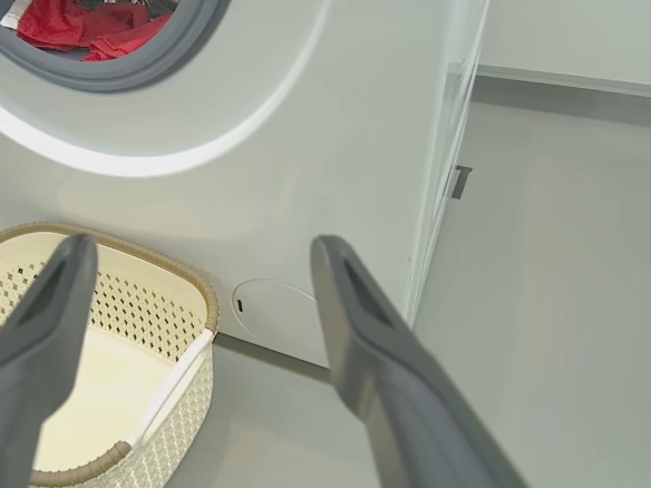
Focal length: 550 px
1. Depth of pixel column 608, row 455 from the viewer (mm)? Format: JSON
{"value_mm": 534}
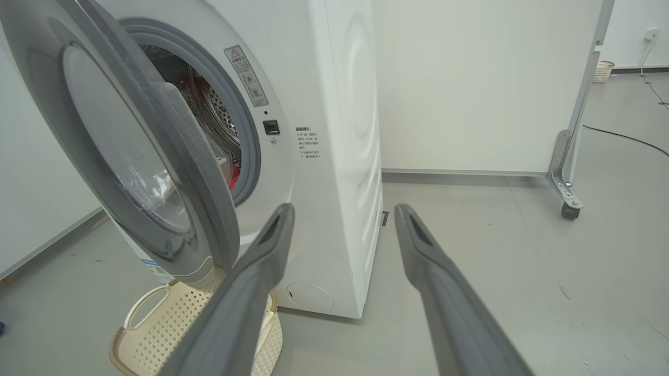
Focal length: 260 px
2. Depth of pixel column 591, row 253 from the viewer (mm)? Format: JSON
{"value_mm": 626}
